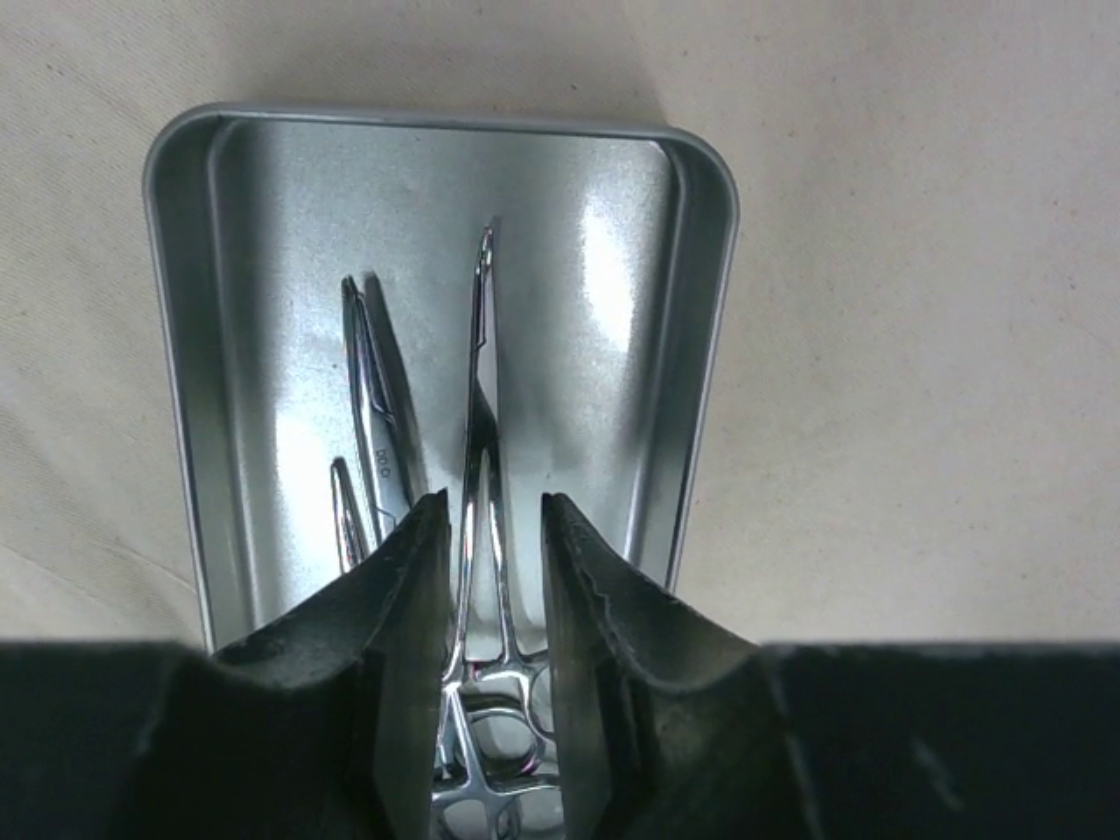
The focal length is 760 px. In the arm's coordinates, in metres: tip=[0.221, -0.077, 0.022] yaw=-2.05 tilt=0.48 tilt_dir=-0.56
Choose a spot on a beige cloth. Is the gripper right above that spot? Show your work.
Beige cloth: at (972, 480)
Going straight down, the gripper lands at: (491, 479)
Error right in the image: about 0.107 m
Error up in the image: about -0.003 m
Image right, in the arm's axes = (cos(yaw), sin(yaw)) = (cos(-2.05), sin(-2.05)) = (-0.461, -0.887)
Image up, in the arm's axes = (-sin(yaw), cos(yaw)) = (0.887, -0.461)
Move = error right * image right + error up * image up = 0.107 * (-0.461, -0.887) + (-0.003) * (0.887, -0.461) = (-0.052, -0.094) m
New position = tip + move = (0.221, -0.077) + (-0.052, -0.094) = (0.169, -0.171) m
Distance to move = sqrt((-0.052)^2 + (-0.094)^2) = 0.107 m
Lined up (within 0.02 m)? 0.107 >= 0.02, so no
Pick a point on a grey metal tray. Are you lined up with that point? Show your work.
Grey metal tray: at (296, 200)
Going straight down, the gripper lands at: (491, 479)
Error right in the image: about -0.035 m
Error up in the image: about 0.057 m
Image right, in the arm's axes = (cos(yaw), sin(yaw)) = (cos(-2.05), sin(-2.05)) = (-0.461, -0.887)
Image up, in the arm's axes = (-sin(yaw), cos(yaw)) = (0.887, -0.461)
Move = error right * image right + error up * image up = -0.035 * (-0.461, -0.887) + 0.057 * (0.887, -0.461) = (0.067, 0.005) m
New position = tip + move = (0.221, -0.077) + (0.067, 0.005) = (0.288, -0.072) m
Distance to move = sqrt(0.067^2 + 0.005^2) = 0.067 m
Lined up (within 0.02 m)? 0.067 >= 0.02, so no
